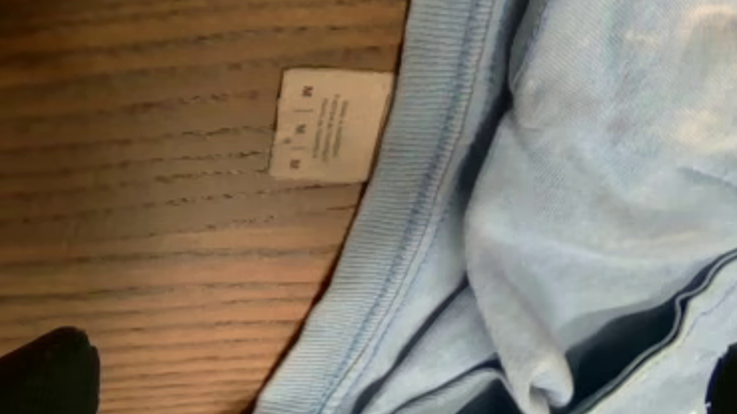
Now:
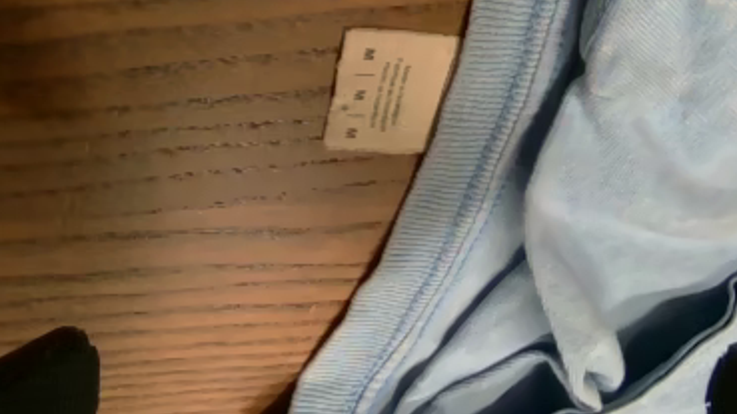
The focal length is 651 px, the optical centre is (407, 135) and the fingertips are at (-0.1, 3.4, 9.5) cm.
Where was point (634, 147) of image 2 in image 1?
[567, 172]
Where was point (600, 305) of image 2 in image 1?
[549, 322]
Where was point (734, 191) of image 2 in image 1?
[669, 212]
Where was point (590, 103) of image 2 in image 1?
[520, 133]
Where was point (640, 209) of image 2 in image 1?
[578, 230]
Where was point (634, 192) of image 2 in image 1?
[572, 215]
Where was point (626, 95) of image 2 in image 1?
[554, 125]
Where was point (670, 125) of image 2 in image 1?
[600, 151]
